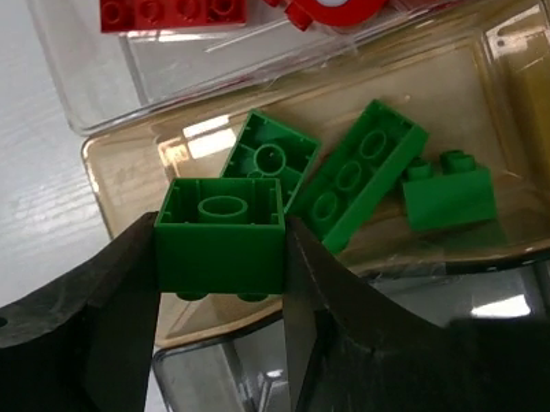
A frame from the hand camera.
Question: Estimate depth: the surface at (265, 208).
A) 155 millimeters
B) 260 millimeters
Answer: A

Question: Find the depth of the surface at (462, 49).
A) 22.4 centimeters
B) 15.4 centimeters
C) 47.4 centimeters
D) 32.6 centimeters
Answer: A

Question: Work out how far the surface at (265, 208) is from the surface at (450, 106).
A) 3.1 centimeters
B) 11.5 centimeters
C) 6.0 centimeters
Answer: B

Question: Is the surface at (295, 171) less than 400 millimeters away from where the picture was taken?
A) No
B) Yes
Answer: B

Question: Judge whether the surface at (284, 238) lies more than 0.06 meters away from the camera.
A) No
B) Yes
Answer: B

